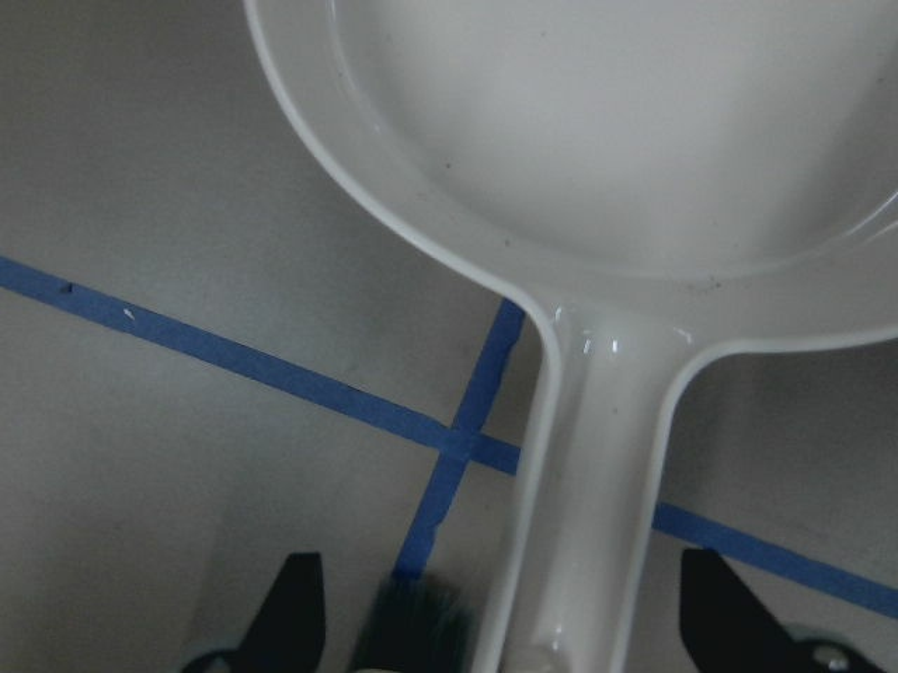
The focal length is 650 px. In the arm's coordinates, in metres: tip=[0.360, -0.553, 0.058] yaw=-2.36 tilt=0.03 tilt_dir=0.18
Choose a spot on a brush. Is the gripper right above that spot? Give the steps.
Brush: pixel (416, 631)
Going straight down, the gripper lands at: (500, 572)
Gap right in the picture ≈ -0.027 m
Gap up in the picture ≈ -0.047 m
Picture right, in the arm's axes = (cos(yaw), sin(yaw)) = (cos(-2.36), sin(-2.36)) = (-0.710, -0.704)
Picture up, in the arm's axes = (-sin(yaw), cos(yaw)) = (0.704, -0.710)
Move = gap right × picture right + gap up × picture up = -0.027 × (-0.710, -0.704) + (-0.047) × (0.704, -0.710) = (-0.014, 0.052) m
New position = tip + move = (0.360, -0.553) + (-0.014, 0.052) = (0.346, -0.501) m
Distance to move = √((-0.014)² + 0.052²) = 0.054 m
Lined up (within 0.02 m)? 0.054 ≥ 0.02, so no
